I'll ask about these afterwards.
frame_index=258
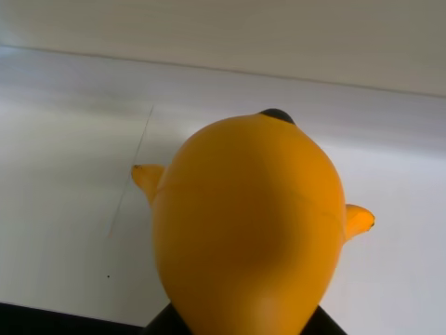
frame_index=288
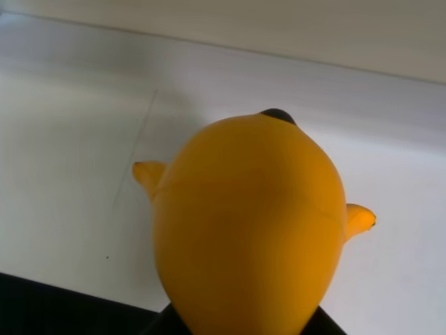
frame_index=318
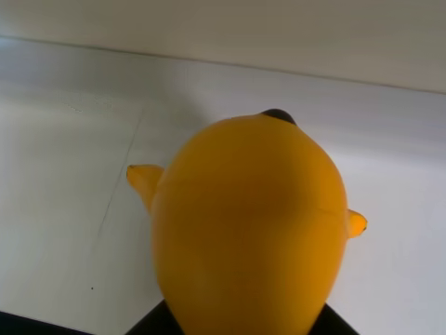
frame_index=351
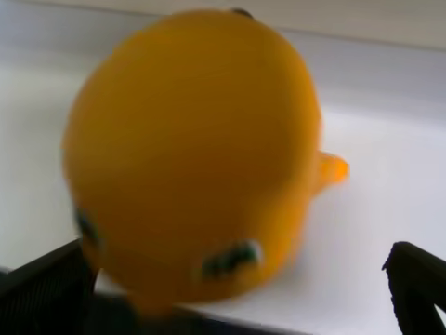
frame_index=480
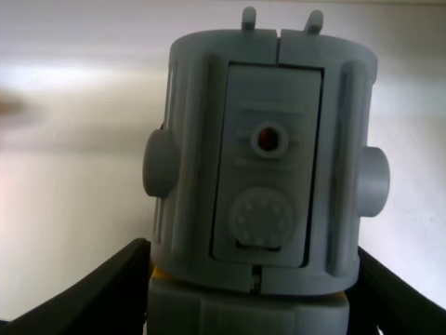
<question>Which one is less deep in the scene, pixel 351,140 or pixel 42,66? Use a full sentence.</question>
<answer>From the camera's viewpoint, the closer of pixel 351,140 and pixel 42,66 is pixel 351,140.</answer>
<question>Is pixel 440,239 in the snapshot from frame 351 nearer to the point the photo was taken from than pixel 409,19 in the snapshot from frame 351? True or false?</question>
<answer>true</answer>
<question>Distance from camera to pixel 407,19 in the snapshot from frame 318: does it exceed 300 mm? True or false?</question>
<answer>false</answer>
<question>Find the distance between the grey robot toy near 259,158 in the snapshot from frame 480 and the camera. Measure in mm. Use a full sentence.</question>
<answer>The distance between the camera and the grey robot toy near 259,158 in the snapshot from frame 480 comes out to 62 mm.</answer>
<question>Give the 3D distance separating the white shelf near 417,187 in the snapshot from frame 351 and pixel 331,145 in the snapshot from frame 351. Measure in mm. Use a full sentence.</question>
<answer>Measured point to point, the white shelf near 417,187 in the snapshot from frame 351 and pixel 331,145 in the snapshot from frame 351 are 55 mm apart.</answer>
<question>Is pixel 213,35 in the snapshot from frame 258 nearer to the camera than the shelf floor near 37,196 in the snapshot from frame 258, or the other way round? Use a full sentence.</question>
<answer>For the shelf floor near 37,196 in the snapshot from frame 258 versus pixel 213,35 in the snapshot from frame 258, closer to the camera is the shelf floor near 37,196 in the snapshot from frame 258.</answer>
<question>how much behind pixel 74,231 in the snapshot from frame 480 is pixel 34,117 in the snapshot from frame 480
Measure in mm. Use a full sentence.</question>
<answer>The depth gap between pixel 74,231 in the snapshot from frame 480 and the farther pixel 34,117 in the snapshot from frame 480 is 29 mm.</answer>
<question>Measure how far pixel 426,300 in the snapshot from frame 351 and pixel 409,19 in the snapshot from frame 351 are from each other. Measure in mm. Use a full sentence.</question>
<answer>Pixel 426,300 in the snapshot from frame 351 and pixel 409,19 in the snapshot from frame 351 are 184 mm apart.</answer>
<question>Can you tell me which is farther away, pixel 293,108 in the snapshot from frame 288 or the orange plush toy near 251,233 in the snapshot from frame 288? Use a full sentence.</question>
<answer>Of pixel 293,108 in the snapshot from frame 288 and the orange plush toy near 251,233 in the snapshot from frame 288, the more remote from the camera is pixel 293,108 in the snapshot from frame 288.</answer>
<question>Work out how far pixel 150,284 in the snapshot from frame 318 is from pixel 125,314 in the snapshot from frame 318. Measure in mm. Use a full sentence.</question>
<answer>The actual distance between pixel 150,284 in the snapshot from frame 318 and pixel 125,314 in the snapshot from frame 318 is close to 19 mm.</answer>
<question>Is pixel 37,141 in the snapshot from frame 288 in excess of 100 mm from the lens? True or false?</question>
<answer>true</answer>
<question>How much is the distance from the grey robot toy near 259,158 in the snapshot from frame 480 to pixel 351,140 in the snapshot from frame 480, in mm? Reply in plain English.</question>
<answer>Straight-line distance, the grey robot toy near 259,158 in the snapshot from frame 480 to pixel 351,140 in the snapshot from frame 480: 19 mm.</answer>
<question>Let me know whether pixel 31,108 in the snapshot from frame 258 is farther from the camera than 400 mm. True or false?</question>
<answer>false</answer>
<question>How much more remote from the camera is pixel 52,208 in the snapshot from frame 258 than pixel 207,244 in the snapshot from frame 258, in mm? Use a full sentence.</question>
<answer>Subtracting the depth of pixel 207,244 in the snapshot from frame 258 from that of pixel 52,208 in the snapshot from frame 258 gives 125 mm.</answer>
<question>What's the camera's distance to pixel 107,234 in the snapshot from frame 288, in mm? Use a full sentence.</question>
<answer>Seen from the camera, pixel 107,234 in the snapshot from frame 288 lies at a depth of 182 mm.</answer>
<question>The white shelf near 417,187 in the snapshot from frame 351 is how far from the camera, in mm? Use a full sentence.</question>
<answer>The white shelf near 417,187 in the snapshot from frame 351 is at a depth of 177 mm.</answer>
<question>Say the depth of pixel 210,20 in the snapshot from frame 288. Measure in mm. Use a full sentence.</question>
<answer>Pixel 210,20 in the snapshot from frame 288 lies at roughly 219 mm from the camera.</answer>
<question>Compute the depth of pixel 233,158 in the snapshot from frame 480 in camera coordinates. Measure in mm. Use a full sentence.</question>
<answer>From where the picture was taken, pixel 233,158 in the snapshot from frame 480 is about 63 mm away.</answer>
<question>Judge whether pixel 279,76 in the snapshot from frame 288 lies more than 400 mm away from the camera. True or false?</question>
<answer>false</answer>
